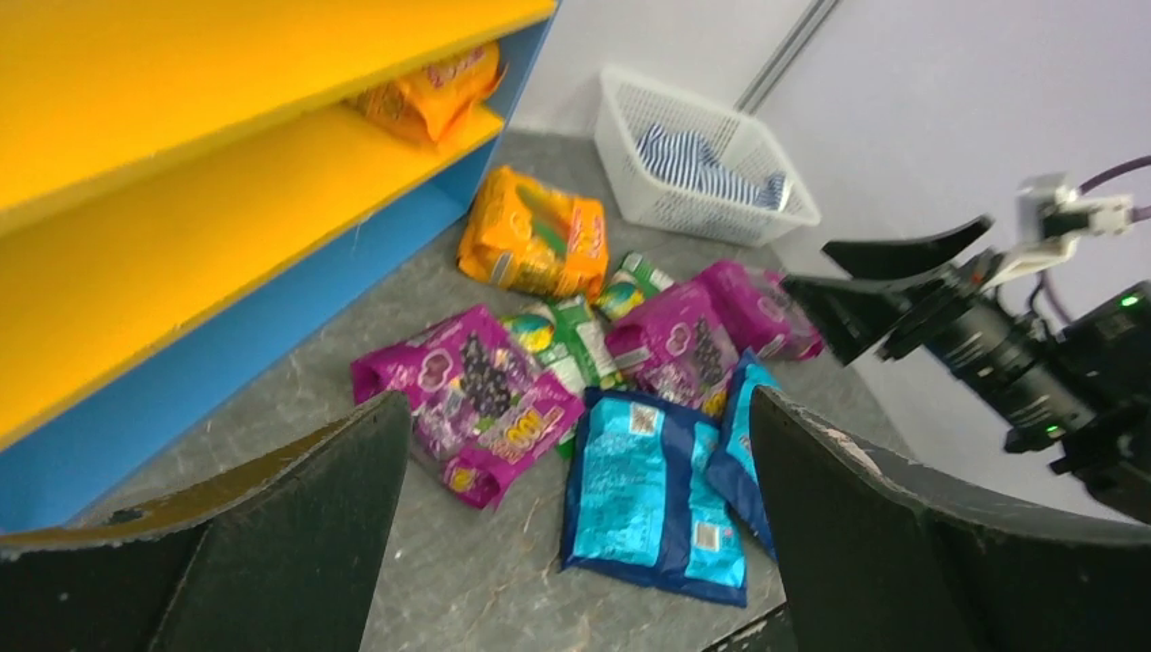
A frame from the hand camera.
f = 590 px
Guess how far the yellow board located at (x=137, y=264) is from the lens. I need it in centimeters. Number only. 35
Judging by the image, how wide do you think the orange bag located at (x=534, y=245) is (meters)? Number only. 0.16
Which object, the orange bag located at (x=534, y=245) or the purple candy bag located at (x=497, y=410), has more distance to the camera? orange bag
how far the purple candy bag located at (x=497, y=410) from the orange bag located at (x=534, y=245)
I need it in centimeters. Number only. 21
